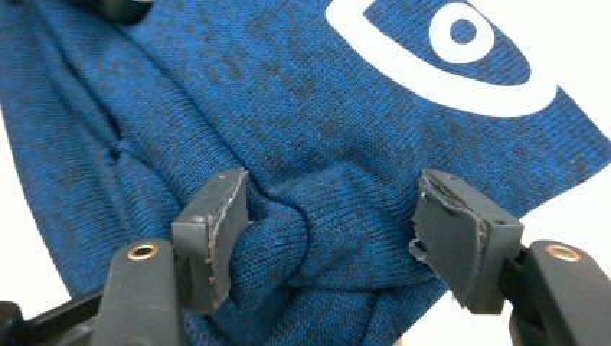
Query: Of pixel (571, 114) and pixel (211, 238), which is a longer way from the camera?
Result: Pixel (571, 114)
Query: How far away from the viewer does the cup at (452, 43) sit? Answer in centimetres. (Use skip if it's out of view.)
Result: skip
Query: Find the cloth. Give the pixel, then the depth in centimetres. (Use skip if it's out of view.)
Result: (303, 130), 12.4 cm
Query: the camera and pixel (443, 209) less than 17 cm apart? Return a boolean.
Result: True
